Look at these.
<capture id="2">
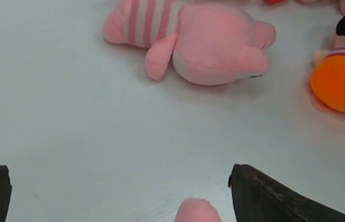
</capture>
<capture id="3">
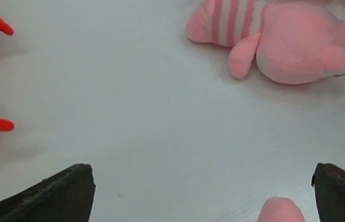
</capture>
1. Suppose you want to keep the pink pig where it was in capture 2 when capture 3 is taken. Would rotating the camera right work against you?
No
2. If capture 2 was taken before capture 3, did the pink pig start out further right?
No
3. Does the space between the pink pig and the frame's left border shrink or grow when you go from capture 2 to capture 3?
Grow
